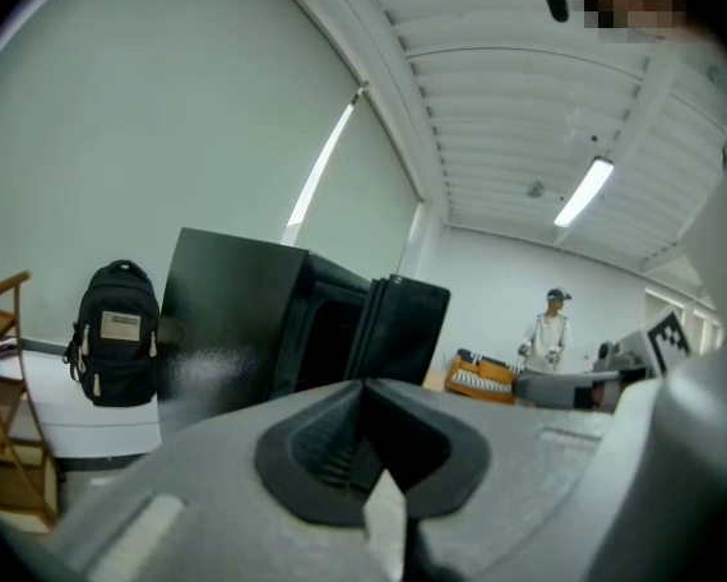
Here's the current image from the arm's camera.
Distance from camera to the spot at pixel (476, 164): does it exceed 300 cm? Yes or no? No
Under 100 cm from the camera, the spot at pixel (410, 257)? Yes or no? No
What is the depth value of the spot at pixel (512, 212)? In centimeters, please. 266.3 cm
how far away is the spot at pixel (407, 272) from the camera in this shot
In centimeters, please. 274.4 cm
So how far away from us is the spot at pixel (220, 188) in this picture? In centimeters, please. 70.0 cm
